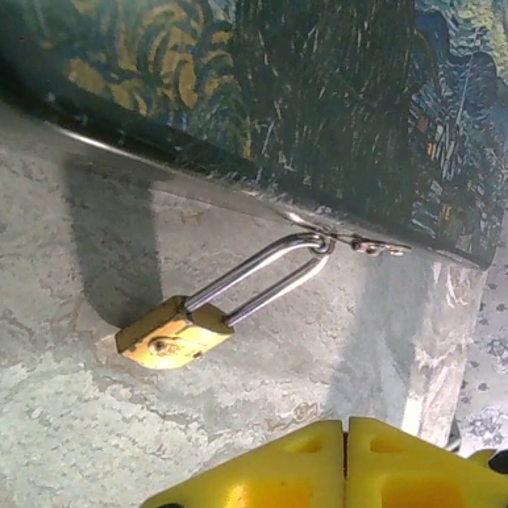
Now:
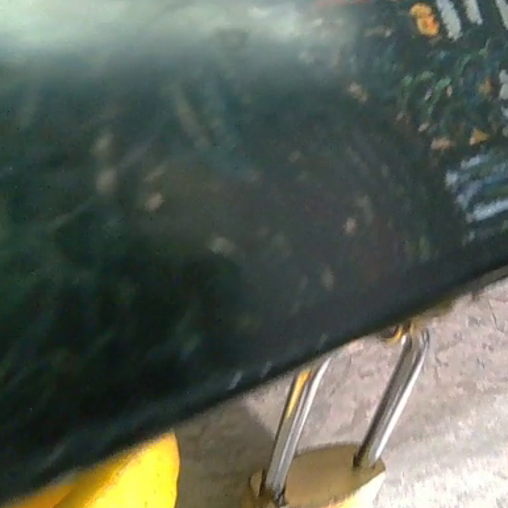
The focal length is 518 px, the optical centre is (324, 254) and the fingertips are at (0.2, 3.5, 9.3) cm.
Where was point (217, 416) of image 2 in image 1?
[143, 255]
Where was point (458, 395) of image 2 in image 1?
[250, 325]
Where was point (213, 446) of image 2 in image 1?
[131, 273]
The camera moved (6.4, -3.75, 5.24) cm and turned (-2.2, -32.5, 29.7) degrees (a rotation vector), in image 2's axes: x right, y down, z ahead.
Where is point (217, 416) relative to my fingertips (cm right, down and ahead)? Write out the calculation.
In image 1: (143, 255)
Lens distortion: small
With the camera's turn undone = (143, 255) rotated by (2.2, 32.5, -29.7) degrees = (451, 248)
Disparity in x = 451 - 217 = 234 px
Pixels from centre = 451 - 324 = 127 px
Depth = (focal length · move right - pixels from centre · move ahead) / disparity = (518 · 6.4 - 127 · 5.24) / 234 = (3315.2 - 665.48) / 234 = 2649.72 / 234 = 11.3 cm
Right of the camera = (x - centre x) · depth / focal length = (217 - 324) · 11.3 / 518 = -2.3 cm
Down from the camera = (y - centre y) · depth / focal length = (416 - 254) · 11.3 / 518 = 3.5 cm
From the fingertips = (right, down, depth) - fingertips = (-2.3, 3.5, 11.3) - (0.2, 3.5, 9.3) = (-2.5, 0.0, 2.0) cm
Between the fingers? no
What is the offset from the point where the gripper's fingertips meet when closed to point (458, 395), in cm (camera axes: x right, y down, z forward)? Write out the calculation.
In image 1: (250, 325)
Lens distortion: small
With the camera's turn undone = (250, 325) rotated by (2.2, 32.5, -29.7) degrees = (591, 260)
Disparity in y = 260 - 395 = -135 px
Pixels from centre = 260 - 254 = 6 px
Depth = (focal length · move down - pixels from centre · move ahead) / disparity = (518 · (-3.75) - 6 · 5.24) / (-135) = (-1942.5 - 31.44) / (-135) = -1973.94 / (-135) = 14.6 cm
Right of the camera = (x - centre x) · depth / focal length = (458 - 324) · 14.6 / 518 = 3.8 cm
Down from the camera = (y - centre y) · depth / focal length = (395 - 254) · 14.6 / 518 = 4.0 cm
From the fingertips = (right, down, depth) - fingertips = (3.8, 4.0, 14.6) - (0.2, 3.5, 9.3) = (3.6, 0.5, 5.3) cm
Between the fingers? no
